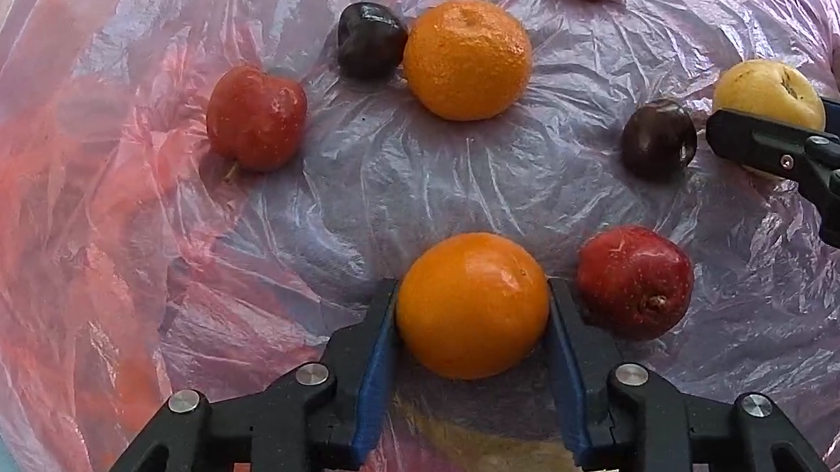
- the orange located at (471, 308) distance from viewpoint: 4 in
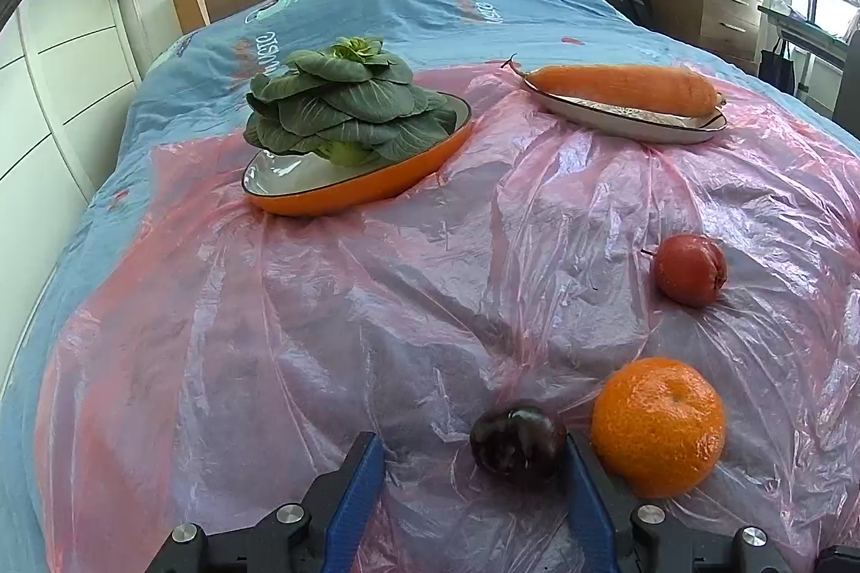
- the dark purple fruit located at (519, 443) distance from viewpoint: 4 in
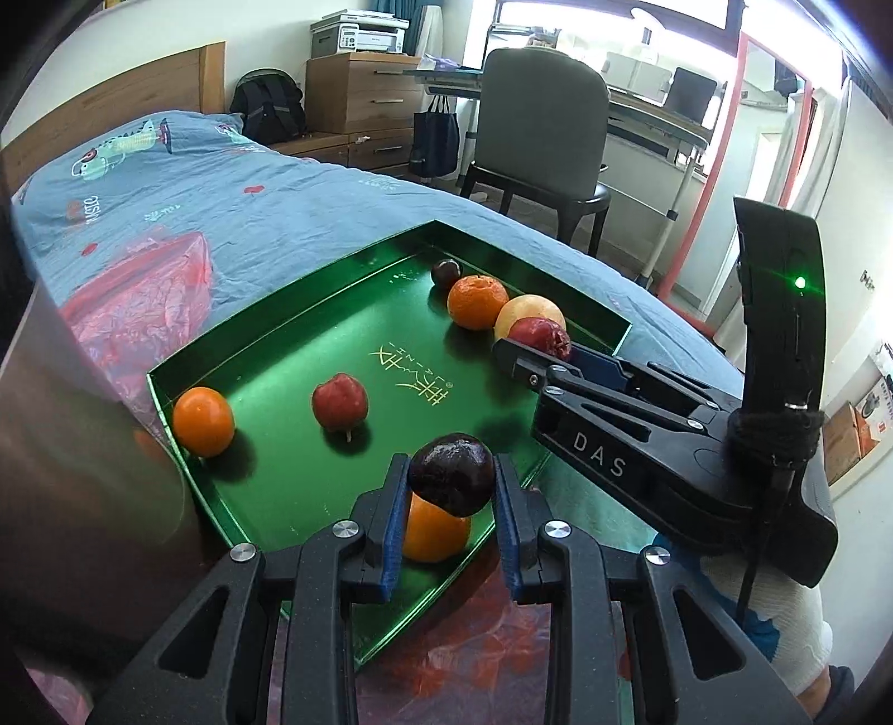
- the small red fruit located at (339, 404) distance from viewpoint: 7 in
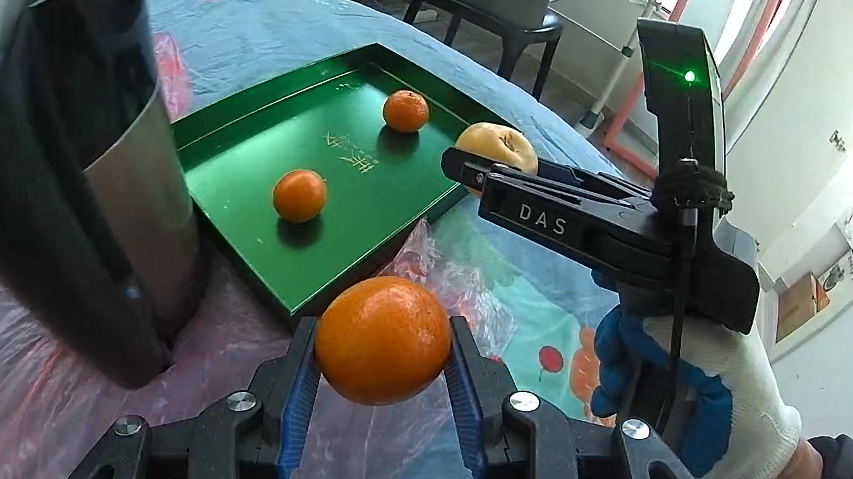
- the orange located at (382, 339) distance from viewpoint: 4 in
